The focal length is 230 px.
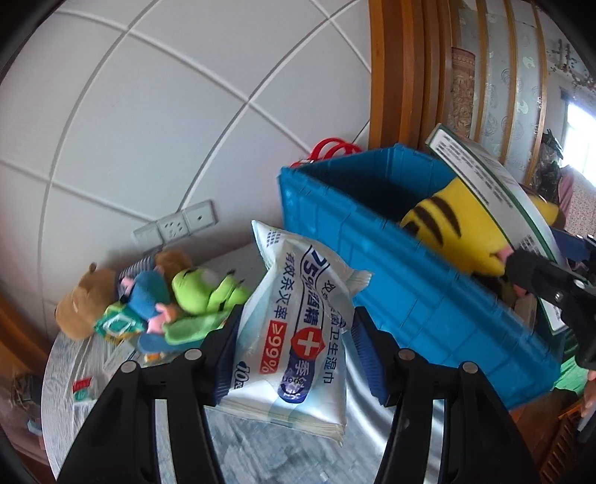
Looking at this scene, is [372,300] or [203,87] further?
[203,87]

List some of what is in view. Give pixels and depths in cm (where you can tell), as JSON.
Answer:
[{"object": "blue ribbed plastic crate", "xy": [421, 298], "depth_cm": 24.6}, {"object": "green frog plush", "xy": [201, 294], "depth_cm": 42.8}, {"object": "small red-and-green carton", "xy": [82, 389]}, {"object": "brown plush animal", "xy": [82, 309]}, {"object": "pale cloth-covered round table", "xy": [260, 454]}]

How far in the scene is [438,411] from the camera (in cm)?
31.4

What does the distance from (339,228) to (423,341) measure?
20.7cm

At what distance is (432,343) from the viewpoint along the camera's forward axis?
0.249 metres

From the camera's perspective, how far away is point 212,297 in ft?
1.434

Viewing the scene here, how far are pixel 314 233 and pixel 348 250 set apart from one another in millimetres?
88

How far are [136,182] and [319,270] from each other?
608 mm

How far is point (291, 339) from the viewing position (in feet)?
0.266

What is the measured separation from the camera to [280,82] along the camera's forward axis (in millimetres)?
529

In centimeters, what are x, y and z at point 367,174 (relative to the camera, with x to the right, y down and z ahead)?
(19.1, -21.3, 58.1)

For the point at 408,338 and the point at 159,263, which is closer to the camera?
the point at 408,338

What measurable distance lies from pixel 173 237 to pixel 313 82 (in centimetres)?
64.8

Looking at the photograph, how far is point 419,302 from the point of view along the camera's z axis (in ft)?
0.817

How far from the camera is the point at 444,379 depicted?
0.062 m

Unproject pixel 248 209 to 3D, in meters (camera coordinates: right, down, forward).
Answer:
(-0.160, -0.140, 0.723)

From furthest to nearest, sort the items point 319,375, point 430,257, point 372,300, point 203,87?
point 203,87
point 372,300
point 430,257
point 319,375

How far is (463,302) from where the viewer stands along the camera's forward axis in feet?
0.650
